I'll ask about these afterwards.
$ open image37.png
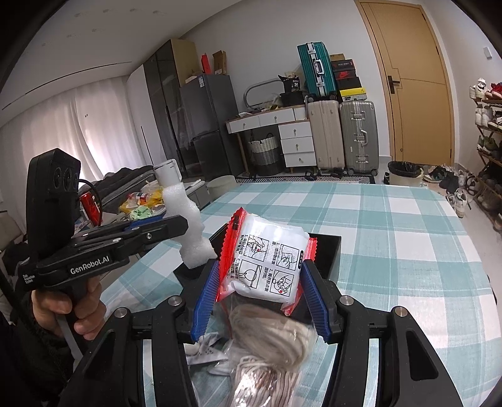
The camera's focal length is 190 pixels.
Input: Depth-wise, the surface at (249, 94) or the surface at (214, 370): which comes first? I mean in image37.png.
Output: the surface at (214, 370)
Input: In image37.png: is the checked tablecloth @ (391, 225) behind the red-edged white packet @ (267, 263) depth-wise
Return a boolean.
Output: true
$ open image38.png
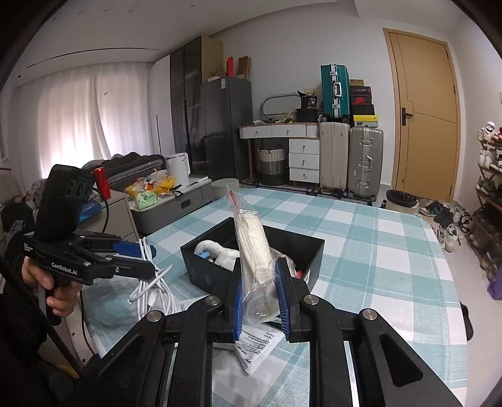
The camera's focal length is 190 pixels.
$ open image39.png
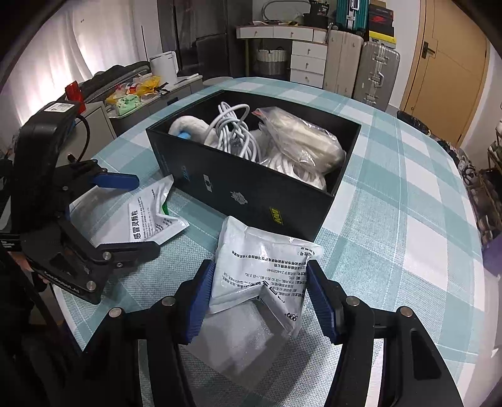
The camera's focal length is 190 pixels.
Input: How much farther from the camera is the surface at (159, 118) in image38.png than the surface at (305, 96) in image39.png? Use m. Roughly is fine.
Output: 2.4 m
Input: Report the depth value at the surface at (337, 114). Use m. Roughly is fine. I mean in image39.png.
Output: about 0.3 m
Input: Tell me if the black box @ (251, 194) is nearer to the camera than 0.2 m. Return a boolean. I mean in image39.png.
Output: true
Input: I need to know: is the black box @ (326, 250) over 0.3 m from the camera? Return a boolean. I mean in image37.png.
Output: false
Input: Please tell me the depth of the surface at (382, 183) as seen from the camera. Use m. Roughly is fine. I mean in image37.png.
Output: about 1.4 m
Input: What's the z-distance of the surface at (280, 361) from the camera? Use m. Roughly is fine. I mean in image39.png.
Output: about 0.1 m
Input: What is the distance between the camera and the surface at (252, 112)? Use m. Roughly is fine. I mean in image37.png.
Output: about 1.9 m
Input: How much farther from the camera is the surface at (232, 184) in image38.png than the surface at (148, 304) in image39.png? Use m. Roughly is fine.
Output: 1.7 m
